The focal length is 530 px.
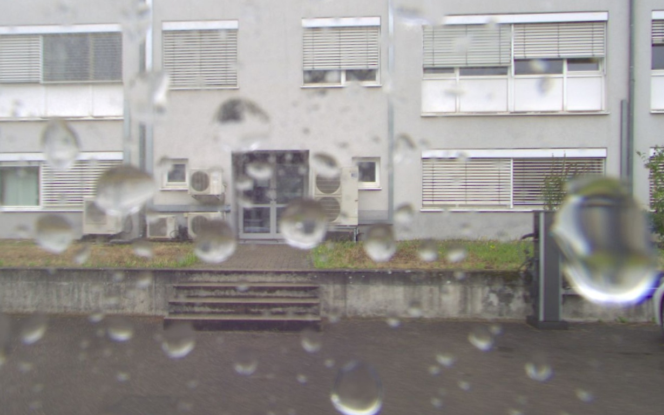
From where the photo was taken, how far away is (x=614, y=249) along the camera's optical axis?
450 inches

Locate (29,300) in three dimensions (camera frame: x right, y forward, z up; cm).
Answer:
(-437, 717, -130)

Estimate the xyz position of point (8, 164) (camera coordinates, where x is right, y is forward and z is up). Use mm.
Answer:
(-8168, 12457, 1062)

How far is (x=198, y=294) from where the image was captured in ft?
23.1

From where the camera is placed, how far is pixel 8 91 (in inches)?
496

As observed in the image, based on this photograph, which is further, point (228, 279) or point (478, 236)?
point (478, 236)

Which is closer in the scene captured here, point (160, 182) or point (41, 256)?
point (41, 256)

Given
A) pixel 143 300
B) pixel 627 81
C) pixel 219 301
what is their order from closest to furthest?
pixel 219 301
pixel 143 300
pixel 627 81

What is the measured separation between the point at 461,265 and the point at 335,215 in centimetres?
447

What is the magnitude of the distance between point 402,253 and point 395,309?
276cm

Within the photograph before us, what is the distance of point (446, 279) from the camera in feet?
24.8

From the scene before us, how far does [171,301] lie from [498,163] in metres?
9.14

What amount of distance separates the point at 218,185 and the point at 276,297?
5804mm

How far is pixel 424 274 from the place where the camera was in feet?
24.6

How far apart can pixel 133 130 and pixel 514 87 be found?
9.27m

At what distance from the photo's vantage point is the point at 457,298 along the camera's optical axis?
753 centimetres

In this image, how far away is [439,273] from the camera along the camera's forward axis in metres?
7.56

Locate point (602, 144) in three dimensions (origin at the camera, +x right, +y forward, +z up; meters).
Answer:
(6.22, 13.35, 1.39)

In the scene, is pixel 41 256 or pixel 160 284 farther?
pixel 41 256

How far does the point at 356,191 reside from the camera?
40.5ft

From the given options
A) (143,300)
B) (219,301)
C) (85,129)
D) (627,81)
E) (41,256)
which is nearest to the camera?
(219,301)

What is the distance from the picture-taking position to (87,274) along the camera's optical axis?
7.22 meters

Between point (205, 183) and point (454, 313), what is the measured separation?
22.6 ft
